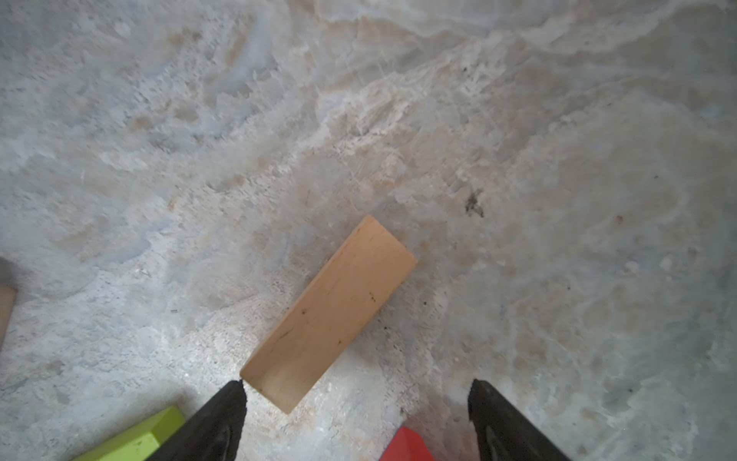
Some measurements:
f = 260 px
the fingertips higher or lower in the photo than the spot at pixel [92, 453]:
Higher.
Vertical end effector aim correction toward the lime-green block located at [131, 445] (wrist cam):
Down.
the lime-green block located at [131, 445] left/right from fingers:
Left by 3 in.
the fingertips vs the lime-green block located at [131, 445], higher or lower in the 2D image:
Higher.
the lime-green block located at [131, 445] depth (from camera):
4 in.
